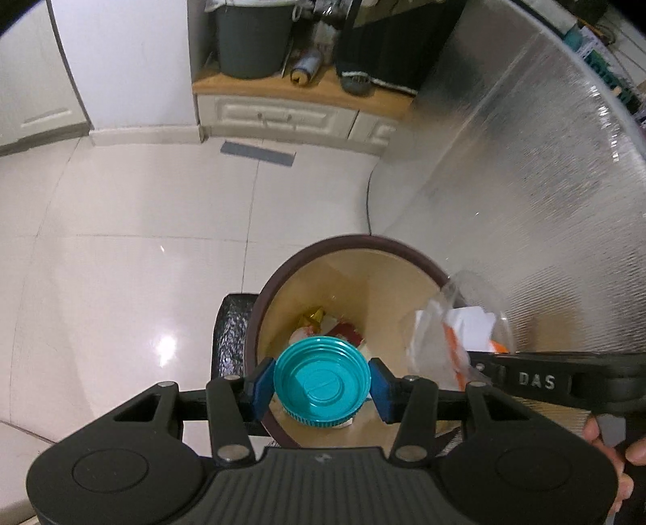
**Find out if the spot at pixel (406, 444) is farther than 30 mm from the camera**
Yes

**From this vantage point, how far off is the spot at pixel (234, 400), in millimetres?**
~90 mm

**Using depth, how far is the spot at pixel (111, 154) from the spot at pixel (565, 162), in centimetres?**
~121.7 cm

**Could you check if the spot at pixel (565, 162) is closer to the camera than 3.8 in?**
No

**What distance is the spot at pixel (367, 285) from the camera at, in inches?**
~15.7 in

